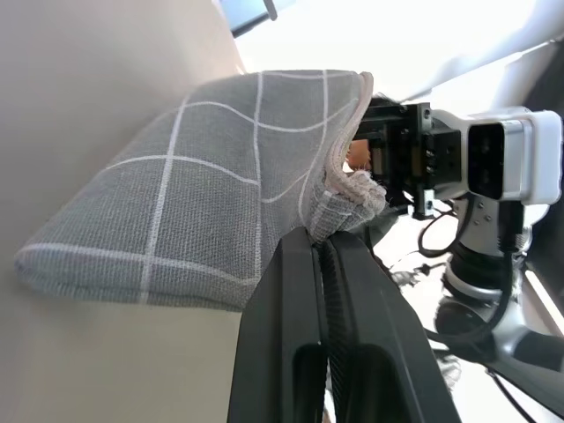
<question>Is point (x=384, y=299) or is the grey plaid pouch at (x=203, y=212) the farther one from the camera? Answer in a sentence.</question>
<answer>The more distant is the grey plaid pouch at (x=203, y=212).</answer>
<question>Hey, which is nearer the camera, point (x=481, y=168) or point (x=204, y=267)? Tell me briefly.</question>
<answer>Looks like point (x=204, y=267).</answer>
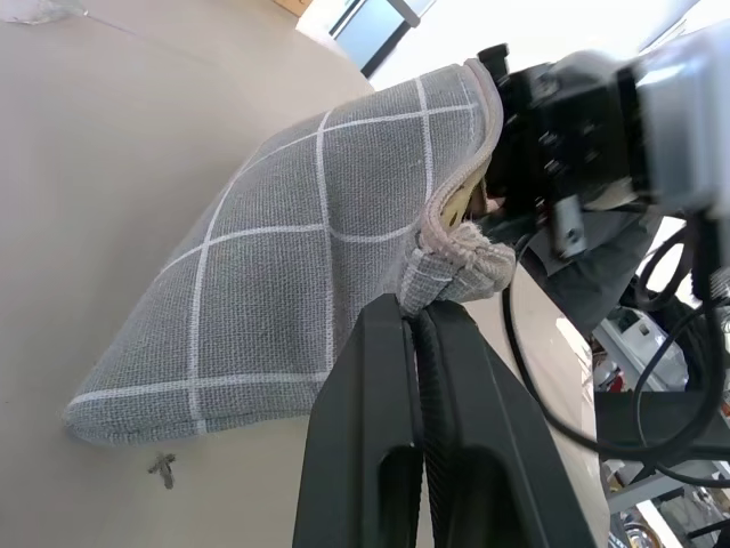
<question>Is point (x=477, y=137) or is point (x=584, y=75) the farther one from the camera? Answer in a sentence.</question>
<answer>The more distant is point (x=584, y=75).</answer>
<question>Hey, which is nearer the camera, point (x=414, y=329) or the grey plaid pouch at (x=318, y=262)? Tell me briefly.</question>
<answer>Looks like point (x=414, y=329).</answer>
